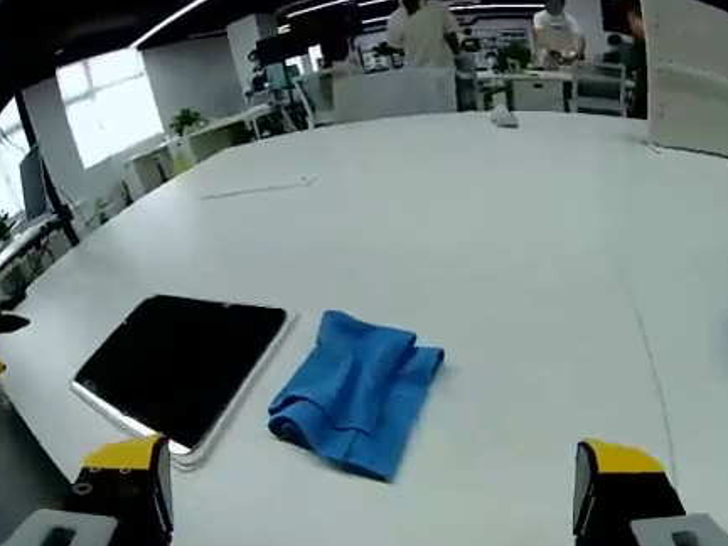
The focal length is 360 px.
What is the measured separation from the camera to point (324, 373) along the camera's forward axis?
21.2 cm

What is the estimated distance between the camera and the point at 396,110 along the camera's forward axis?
3.801ft

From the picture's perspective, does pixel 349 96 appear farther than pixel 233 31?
No

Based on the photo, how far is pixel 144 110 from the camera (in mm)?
4206

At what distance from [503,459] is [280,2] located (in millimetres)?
6488

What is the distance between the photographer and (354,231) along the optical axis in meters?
0.427

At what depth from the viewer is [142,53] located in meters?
3.964

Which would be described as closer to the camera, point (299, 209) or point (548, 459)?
point (548, 459)

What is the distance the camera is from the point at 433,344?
24.9 centimetres

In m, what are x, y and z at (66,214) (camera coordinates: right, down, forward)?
(-1.024, -0.215, 0.892)

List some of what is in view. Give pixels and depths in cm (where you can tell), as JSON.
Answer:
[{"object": "white desk", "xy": [504, 263], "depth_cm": 31.6}, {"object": "mirror", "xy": [182, 368]}]

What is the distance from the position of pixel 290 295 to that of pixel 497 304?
191 millimetres

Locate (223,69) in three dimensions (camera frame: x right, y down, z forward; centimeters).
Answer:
(-247.4, -366.3, 521.4)

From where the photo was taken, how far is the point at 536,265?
304mm

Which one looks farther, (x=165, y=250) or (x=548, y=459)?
(x=165, y=250)

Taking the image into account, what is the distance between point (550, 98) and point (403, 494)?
281.5 cm

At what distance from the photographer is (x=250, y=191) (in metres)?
0.674

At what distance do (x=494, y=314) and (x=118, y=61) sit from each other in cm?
610.9
